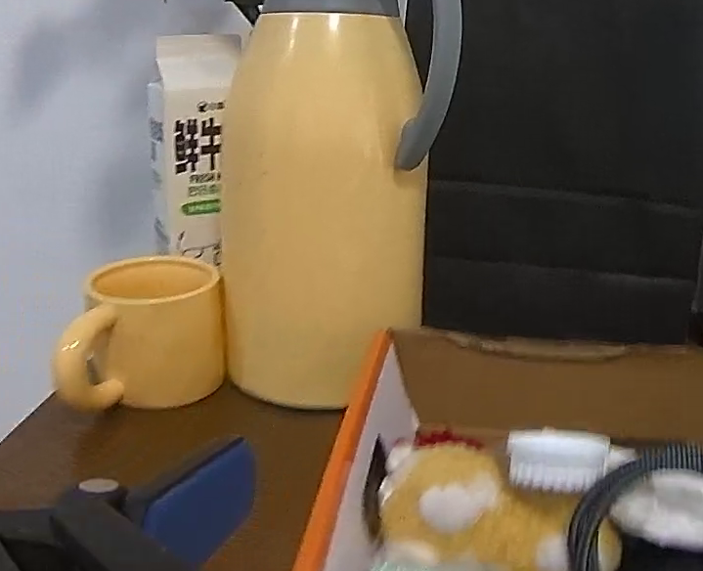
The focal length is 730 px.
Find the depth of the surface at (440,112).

41.1 centimetres

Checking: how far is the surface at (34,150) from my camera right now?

75.9 centimetres

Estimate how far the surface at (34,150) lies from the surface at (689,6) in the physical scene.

67.5 centimetres

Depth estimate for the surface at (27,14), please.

71.3 centimetres

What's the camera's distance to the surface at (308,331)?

45.9 centimetres

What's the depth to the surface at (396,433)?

39.2 centimetres

